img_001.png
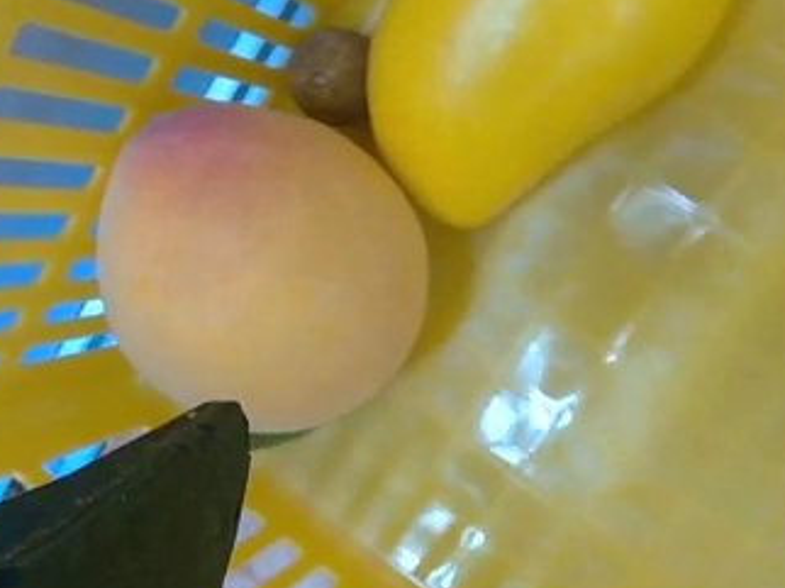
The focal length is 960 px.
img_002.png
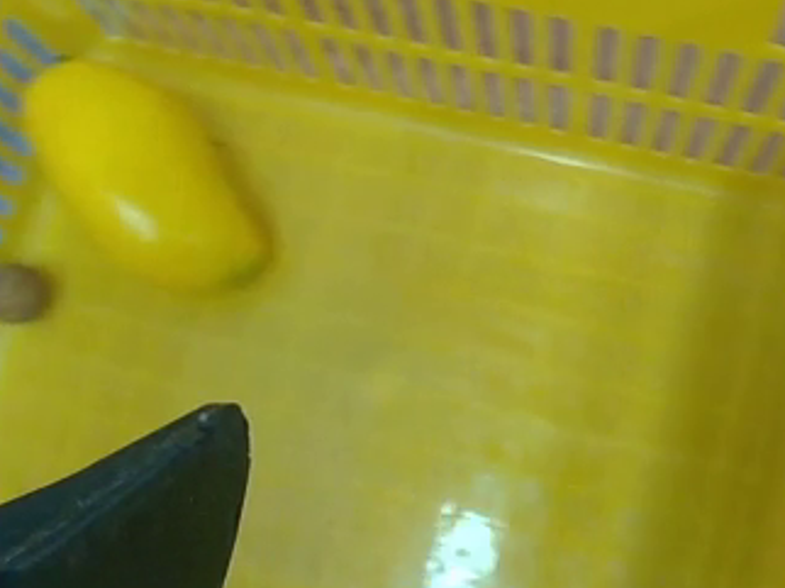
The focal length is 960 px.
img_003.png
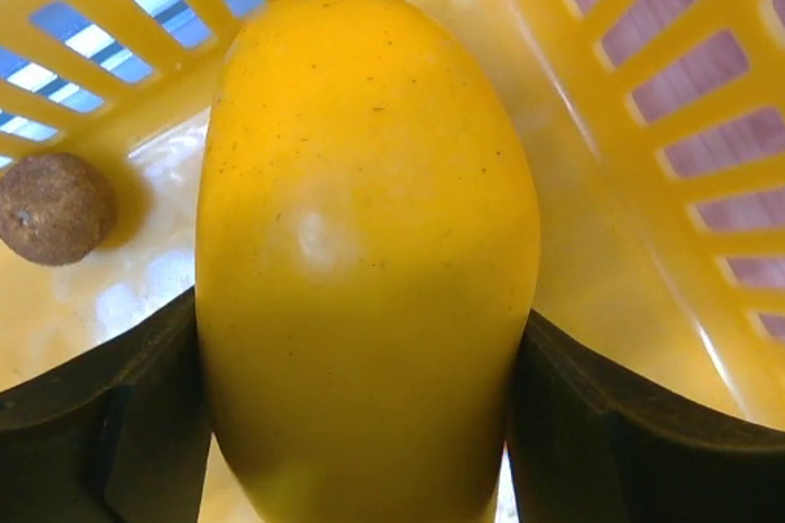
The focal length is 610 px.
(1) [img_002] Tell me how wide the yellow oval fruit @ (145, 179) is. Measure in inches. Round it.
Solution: 3
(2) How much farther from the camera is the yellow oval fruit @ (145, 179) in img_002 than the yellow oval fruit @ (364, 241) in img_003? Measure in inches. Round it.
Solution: 12
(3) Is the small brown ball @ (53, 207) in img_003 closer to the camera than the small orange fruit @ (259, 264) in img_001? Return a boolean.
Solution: True
